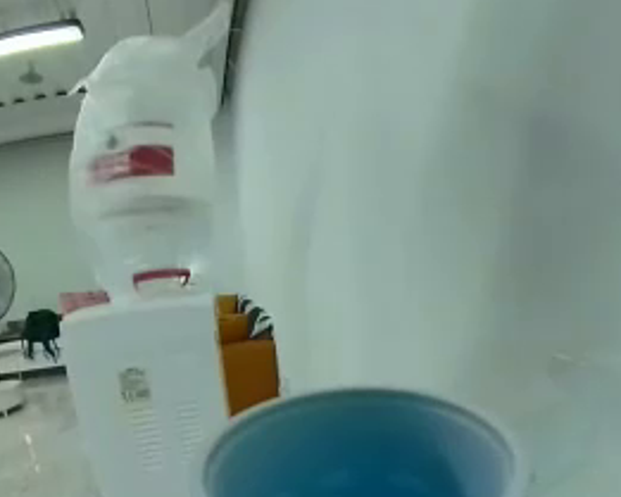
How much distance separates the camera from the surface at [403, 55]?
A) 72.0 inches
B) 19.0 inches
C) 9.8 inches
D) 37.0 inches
B
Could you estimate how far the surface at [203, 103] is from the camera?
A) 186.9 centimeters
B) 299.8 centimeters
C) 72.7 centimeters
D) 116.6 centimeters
C
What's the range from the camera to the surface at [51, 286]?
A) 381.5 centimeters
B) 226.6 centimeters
A
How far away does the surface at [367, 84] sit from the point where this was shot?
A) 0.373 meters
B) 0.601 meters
B
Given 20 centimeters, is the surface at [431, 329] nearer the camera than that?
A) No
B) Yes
A
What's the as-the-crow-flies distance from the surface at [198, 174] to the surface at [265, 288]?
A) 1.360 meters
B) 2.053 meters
A
